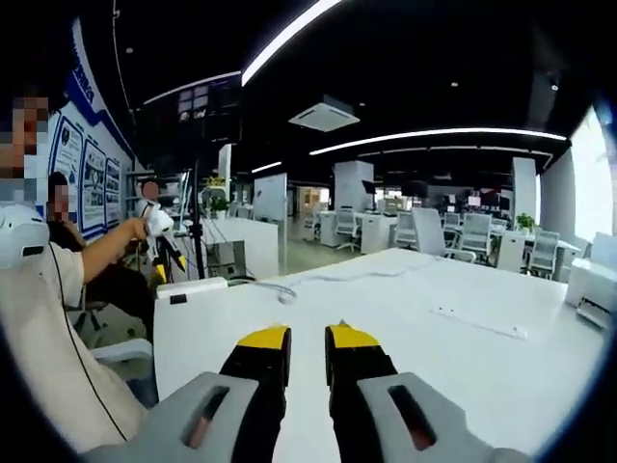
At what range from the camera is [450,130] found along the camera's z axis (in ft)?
9.06

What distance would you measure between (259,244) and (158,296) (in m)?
1.67

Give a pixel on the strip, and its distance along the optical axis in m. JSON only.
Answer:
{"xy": [191, 288], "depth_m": 0.499}

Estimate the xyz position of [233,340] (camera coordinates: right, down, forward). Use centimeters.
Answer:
(-13.8, 19.8, 32.2)

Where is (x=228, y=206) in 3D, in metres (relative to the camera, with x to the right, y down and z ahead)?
(-1.283, -0.438, 3.070)

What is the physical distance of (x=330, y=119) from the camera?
119.23 inches

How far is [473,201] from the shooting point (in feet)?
12.80

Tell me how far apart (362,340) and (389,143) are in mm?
5422

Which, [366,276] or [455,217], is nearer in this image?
[366,276]

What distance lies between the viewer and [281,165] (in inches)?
191.99

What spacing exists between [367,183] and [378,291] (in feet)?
14.43

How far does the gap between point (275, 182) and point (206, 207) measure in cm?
141.0

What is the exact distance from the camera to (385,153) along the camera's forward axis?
4.91 metres

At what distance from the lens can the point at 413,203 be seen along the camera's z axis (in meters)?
4.03

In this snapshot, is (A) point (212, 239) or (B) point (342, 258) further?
(B) point (342, 258)

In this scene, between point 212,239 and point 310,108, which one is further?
point 310,108

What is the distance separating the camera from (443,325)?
0.35 meters

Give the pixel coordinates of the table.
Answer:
(464, 357)

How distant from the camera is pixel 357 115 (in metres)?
3.03
